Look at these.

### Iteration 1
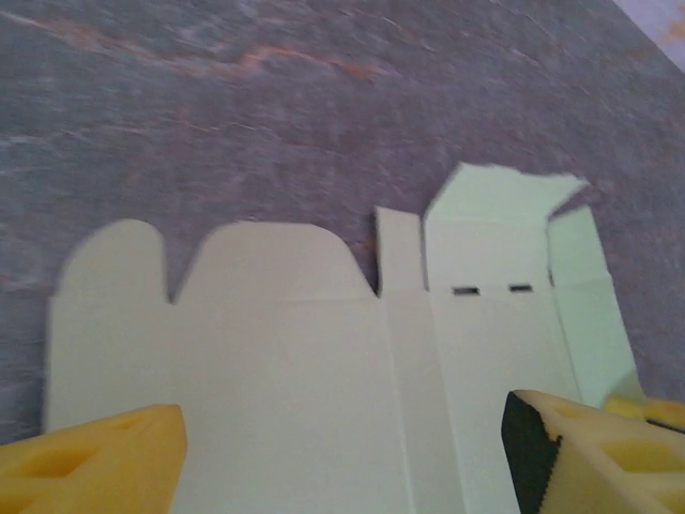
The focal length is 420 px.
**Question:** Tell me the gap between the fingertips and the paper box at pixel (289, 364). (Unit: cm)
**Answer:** about 10.5 cm


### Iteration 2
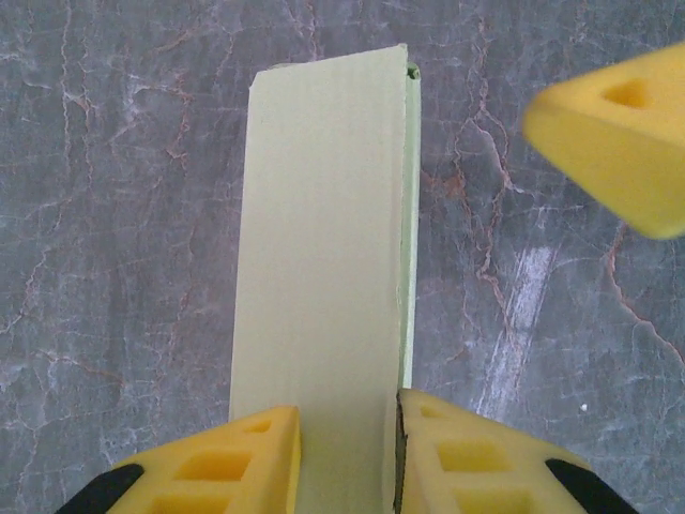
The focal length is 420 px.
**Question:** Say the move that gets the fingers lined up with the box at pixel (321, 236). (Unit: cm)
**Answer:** left: 0.5 cm, then up: 3.5 cm

